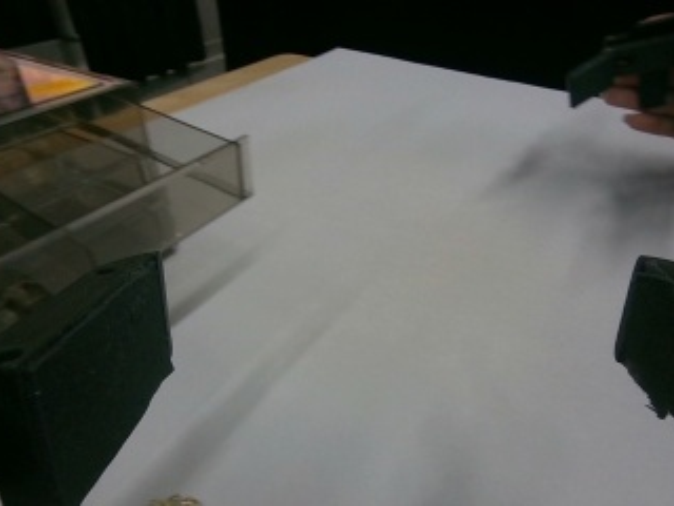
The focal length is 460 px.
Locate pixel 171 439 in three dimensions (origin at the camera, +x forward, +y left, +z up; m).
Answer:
(0.194, 0.070, -0.079)

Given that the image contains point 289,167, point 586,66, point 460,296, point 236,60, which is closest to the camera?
point 460,296

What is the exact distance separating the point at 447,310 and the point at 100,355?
0.208 m

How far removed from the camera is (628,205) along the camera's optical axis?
0.339 meters

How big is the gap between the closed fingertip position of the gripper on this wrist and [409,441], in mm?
109

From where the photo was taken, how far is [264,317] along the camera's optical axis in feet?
0.818

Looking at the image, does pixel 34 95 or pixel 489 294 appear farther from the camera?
pixel 489 294

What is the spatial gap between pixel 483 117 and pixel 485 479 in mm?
381

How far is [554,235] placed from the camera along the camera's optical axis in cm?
30.9

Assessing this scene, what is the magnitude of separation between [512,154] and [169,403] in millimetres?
340

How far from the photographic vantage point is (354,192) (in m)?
0.350

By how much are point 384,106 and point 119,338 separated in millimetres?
456

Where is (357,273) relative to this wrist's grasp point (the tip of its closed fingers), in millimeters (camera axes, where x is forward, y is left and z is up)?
(164, 1, -5)

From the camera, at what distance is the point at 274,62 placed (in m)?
0.670

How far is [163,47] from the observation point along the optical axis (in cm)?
159.5

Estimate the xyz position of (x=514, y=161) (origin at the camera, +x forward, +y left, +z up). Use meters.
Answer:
(0.392, -0.155, 0.080)

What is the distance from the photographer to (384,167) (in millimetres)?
382

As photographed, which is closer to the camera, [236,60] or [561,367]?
[561,367]

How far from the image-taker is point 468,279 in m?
0.273

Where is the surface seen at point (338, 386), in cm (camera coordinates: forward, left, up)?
(21.4, -0.1, -6.3)

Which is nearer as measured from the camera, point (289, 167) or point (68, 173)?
point (68, 173)

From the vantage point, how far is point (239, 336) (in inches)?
9.40

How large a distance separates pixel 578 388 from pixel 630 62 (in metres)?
0.238

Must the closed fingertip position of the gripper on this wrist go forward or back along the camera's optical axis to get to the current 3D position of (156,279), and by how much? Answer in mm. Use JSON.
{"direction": "back", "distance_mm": 30}

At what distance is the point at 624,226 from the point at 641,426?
168mm

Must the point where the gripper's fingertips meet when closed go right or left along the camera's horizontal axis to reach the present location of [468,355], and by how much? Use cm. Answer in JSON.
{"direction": "right", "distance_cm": 5.4}

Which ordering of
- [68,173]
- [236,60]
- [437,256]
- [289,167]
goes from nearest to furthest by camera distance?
1. [68,173]
2. [437,256]
3. [289,167]
4. [236,60]
